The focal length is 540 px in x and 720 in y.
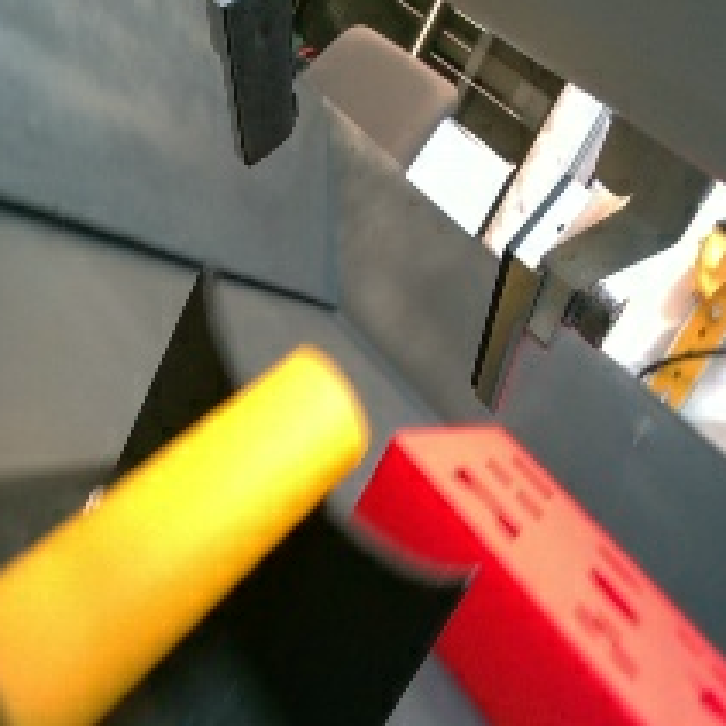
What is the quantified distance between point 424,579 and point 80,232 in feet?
0.965

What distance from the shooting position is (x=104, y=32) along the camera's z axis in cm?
36.5

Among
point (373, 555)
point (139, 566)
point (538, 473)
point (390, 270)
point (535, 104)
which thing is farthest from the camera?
point (535, 104)

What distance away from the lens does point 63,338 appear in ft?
0.809

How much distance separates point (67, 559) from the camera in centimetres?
11.8

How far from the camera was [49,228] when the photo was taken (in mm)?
312

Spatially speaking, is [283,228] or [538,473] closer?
[538,473]

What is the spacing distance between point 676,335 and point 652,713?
1.406ft

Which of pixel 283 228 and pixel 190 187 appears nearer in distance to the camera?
pixel 190 187

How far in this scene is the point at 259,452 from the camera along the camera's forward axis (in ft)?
0.465

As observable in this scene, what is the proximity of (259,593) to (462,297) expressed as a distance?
462 mm

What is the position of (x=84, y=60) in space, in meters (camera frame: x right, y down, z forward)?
(-0.186, -0.152, 0.346)

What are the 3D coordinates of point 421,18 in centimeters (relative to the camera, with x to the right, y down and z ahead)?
(45.4, -201.2, 412.6)

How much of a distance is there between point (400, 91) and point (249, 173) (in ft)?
2.893

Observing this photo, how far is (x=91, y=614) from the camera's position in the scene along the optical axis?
0.372ft

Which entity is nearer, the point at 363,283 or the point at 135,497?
the point at 135,497

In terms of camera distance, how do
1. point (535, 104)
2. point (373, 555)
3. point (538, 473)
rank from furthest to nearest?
point (535, 104)
point (538, 473)
point (373, 555)

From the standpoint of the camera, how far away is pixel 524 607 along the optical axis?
24.9cm

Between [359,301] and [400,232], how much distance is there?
78 millimetres

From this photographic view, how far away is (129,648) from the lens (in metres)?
0.116

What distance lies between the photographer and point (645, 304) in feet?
1.979

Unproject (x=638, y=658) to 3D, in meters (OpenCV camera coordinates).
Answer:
(0.140, 0.113, 0.280)

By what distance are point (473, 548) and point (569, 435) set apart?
32.1 cm
